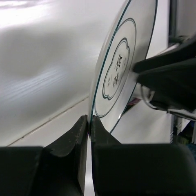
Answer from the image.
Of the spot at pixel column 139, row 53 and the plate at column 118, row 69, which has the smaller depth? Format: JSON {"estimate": "plate at column 118, row 69"}
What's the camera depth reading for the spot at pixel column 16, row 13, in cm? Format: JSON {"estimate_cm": 25.3}
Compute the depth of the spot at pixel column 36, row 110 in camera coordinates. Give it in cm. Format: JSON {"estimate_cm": 31.5}
